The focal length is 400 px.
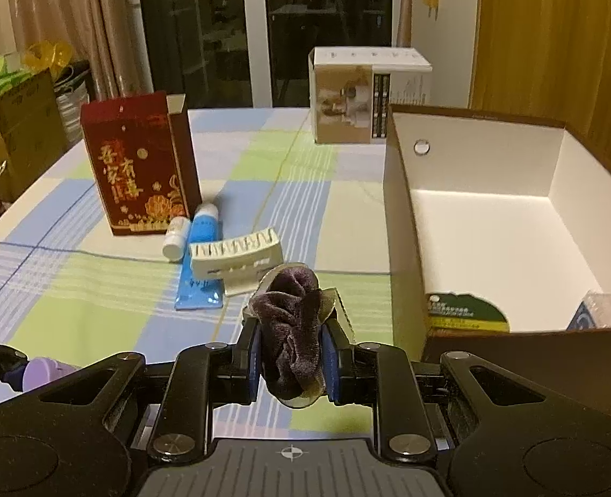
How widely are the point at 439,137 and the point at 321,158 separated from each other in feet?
0.64

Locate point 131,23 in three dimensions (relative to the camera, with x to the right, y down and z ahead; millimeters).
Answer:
(-825, -1065, 1570)

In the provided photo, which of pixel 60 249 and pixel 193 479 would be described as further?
pixel 60 249

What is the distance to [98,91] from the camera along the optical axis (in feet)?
4.95

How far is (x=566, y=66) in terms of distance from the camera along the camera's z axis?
25.03 inches

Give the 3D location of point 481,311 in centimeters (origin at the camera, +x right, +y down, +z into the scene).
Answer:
(14.5, 5.3, 30.6)

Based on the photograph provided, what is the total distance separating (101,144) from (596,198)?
556 millimetres

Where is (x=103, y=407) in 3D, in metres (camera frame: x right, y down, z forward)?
(-0.036, 0.029, 0.062)

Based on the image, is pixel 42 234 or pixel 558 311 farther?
pixel 42 234

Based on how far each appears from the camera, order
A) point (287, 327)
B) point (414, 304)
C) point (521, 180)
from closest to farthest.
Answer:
point (287, 327) < point (414, 304) < point (521, 180)

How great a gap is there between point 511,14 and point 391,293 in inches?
24.13

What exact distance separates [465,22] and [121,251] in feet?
2.53

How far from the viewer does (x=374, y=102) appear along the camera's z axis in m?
0.59

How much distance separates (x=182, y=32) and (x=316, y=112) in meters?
1.54

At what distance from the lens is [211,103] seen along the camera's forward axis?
1.96 m

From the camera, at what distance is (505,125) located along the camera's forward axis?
44.1 centimetres

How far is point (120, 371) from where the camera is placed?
0.08 meters

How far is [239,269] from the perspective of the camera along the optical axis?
1.257 feet

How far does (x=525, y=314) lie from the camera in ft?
1.13

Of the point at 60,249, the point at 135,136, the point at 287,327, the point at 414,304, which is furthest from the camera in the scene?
the point at 60,249

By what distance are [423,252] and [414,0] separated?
119.3 cm

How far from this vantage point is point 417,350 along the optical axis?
0.21 m

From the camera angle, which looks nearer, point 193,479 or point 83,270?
point 193,479
